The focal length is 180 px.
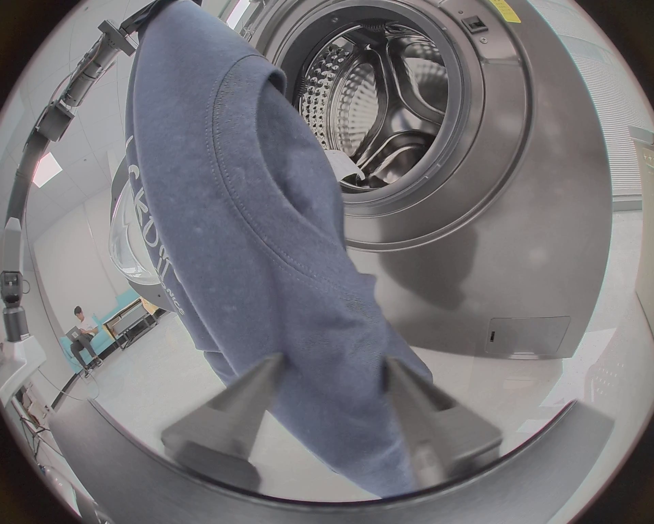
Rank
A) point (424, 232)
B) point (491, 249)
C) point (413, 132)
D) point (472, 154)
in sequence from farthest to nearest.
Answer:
point (413, 132)
point (424, 232)
point (491, 249)
point (472, 154)

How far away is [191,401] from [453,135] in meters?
0.848

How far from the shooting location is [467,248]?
18.0cm

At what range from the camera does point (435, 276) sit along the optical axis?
226 mm

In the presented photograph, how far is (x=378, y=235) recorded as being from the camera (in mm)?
261

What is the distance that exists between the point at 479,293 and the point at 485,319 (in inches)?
1.93

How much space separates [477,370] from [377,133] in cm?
59.0

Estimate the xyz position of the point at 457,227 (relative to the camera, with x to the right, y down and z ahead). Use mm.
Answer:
(152, -40, 178)

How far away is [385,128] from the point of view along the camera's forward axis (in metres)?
0.395

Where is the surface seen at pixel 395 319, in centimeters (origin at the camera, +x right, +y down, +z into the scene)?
(13.0, 11.2, 32.0)

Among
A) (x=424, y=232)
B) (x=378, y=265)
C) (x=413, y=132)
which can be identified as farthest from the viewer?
(x=413, y=132)

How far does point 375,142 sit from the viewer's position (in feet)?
1.433

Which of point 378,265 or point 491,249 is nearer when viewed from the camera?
point 491,249

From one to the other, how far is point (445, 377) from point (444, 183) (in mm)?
310

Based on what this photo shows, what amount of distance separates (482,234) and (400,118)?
1.274 ft

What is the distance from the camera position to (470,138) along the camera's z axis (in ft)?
0.417

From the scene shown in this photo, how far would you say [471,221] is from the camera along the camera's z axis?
16.5 cm

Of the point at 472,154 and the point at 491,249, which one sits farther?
the point at 491,249

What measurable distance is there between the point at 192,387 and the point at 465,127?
91.8 cm

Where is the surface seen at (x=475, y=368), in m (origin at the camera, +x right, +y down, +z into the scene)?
(0.256, 0.187, 0.222)

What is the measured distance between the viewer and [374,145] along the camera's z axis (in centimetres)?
44.2

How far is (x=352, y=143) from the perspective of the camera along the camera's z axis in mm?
488
